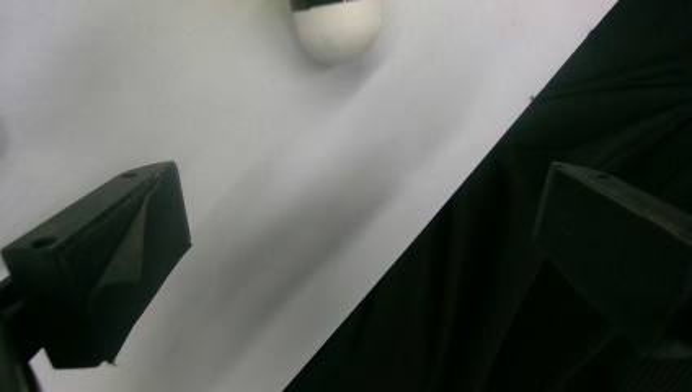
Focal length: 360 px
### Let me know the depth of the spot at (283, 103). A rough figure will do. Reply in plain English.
0.12m or so.

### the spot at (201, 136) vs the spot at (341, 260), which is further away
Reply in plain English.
The spot at (341, 260) is the farther one.

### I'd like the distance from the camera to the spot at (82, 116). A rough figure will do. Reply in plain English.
That's 0.11m.

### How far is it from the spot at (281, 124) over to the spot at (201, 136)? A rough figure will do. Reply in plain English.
Estimated: 0.03m.

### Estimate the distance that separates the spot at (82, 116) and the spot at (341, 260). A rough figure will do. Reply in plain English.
About 0.10m.

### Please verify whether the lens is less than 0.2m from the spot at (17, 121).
yes

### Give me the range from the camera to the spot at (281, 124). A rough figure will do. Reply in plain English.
Approximately 0.12m.

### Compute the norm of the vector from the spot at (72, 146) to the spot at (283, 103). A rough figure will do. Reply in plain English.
Roughly 0.07m.

